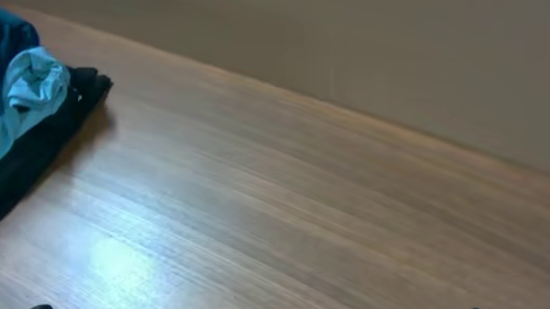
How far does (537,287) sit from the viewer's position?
40.0cm

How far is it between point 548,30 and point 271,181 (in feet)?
0.998

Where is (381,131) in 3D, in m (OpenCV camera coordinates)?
(0.131, -0.028, 0.523)

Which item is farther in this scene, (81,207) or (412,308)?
(81,207)

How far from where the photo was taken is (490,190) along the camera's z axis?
0.464m

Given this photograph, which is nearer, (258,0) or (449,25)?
(449,25)

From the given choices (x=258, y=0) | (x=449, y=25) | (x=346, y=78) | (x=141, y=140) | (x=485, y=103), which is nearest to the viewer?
(x=449, y=25)

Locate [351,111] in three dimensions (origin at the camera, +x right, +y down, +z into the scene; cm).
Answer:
(9.9, -5.5, 54.6)

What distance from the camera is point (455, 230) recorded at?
44.2 cm

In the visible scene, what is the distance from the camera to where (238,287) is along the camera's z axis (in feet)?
1.417

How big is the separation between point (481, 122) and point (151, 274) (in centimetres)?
39.2

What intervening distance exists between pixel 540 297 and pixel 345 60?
0.311 meters

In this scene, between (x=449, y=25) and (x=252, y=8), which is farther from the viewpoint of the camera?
(x=252, y=8)

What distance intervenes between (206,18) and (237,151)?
174 mm

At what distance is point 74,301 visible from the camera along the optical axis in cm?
44.2

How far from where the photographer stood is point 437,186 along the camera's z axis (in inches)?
18.62

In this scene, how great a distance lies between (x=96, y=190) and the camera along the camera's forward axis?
0.521 meters

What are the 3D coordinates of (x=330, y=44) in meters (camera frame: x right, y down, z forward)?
(0.062, -0.121, 0.473)

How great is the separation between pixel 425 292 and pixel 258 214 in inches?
7.60

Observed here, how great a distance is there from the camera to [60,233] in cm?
49.1

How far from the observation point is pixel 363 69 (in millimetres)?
479

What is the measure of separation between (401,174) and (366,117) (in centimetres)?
9.2

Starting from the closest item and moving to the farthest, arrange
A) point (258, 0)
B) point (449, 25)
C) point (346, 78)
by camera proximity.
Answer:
point (449, 25) < point (258, 0) < point (346, 78)
